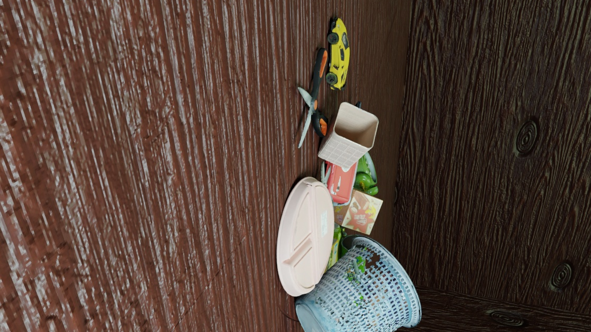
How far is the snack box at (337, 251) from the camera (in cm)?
133.2
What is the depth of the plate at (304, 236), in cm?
93.6
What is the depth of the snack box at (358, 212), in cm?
121.0
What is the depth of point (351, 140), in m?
0.99
